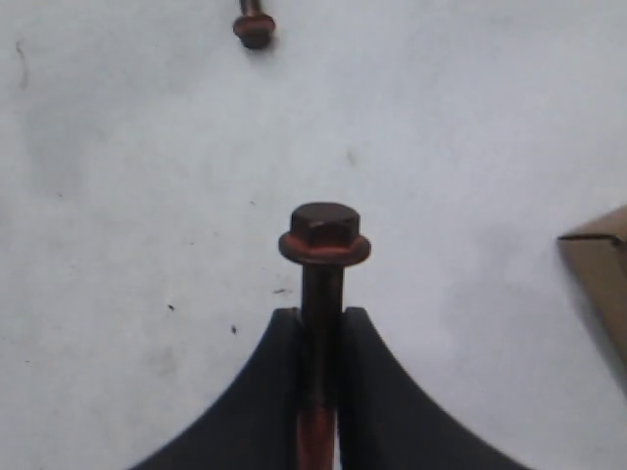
Find the distance between the surface at (5, 146) and the camera. Measure in metres. Answer in JSON.
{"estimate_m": 0.248}
How far back from the lens is the copper-coloured hex-head bolt near (321, 257) (metres)? Answer in JSON.
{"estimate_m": 0.096}
What's the 3D distance the surface at (562, 300) to the copper-coloured hex-head bolt near (321, 257) (metres)? Answer in JSON.
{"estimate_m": 0.173}
